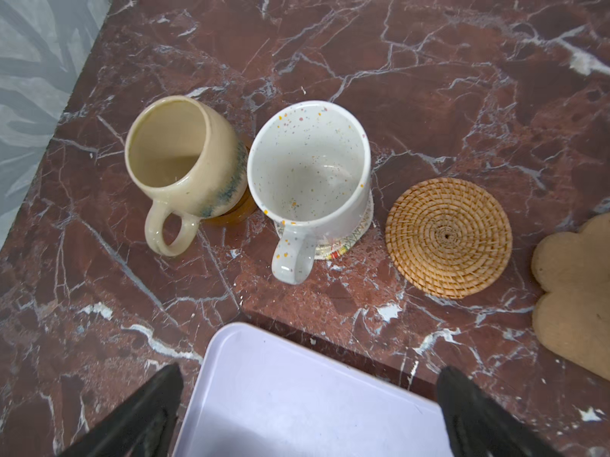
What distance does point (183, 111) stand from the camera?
24.3 centimetres

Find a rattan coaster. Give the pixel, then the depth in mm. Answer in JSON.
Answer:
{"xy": [447, 237], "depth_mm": 243}

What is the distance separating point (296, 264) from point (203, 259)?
0.539 ft

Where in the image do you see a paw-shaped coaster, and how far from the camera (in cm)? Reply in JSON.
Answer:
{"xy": [607, 305], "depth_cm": 20.4}

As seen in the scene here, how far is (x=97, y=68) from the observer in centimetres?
42.2

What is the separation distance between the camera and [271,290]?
0.900ft

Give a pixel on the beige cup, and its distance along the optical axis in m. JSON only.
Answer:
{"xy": [182, 158], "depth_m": 0.289}

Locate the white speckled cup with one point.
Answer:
(310, 166)

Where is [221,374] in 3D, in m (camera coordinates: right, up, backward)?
(-0.086, -0.140, -0.263)

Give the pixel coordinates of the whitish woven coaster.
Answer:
[344,240]

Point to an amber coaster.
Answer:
(233,210)

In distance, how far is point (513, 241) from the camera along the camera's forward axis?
9.18 inches

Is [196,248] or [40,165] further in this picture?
[40,165]

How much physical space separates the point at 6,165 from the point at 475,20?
0.694 m

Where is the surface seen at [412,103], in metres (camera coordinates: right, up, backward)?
(0.118, 0.128, -0.283)

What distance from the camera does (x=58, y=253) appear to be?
355mm

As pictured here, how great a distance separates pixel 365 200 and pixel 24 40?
59.0 centimetres

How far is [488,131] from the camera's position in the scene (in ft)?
0.847

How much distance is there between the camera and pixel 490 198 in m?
0.240

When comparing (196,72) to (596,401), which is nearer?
(596,401)

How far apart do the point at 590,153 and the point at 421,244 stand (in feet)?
0.548

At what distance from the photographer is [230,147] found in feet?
0.766
